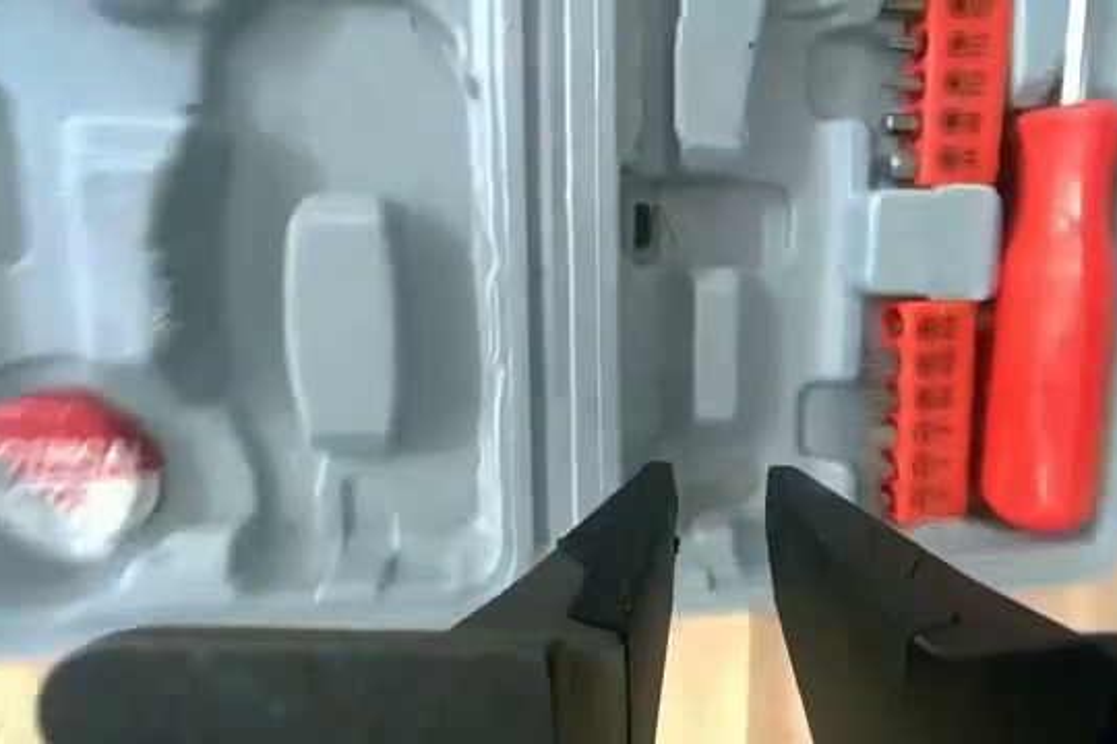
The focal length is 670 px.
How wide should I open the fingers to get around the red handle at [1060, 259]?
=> 23 millimeters
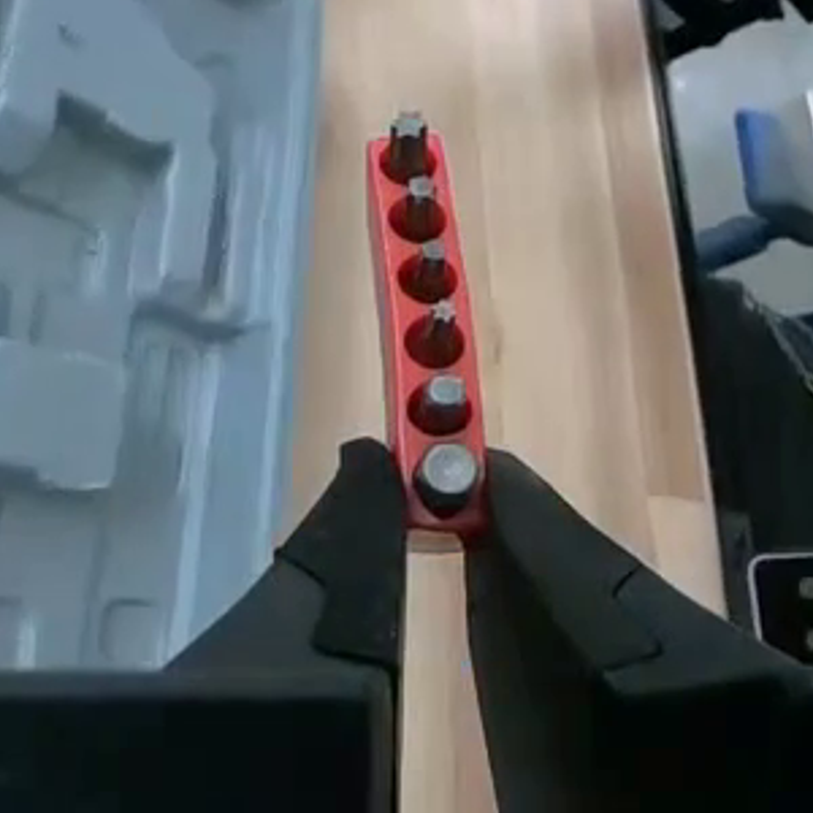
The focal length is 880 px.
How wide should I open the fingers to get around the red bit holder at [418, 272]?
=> 11 millimeters
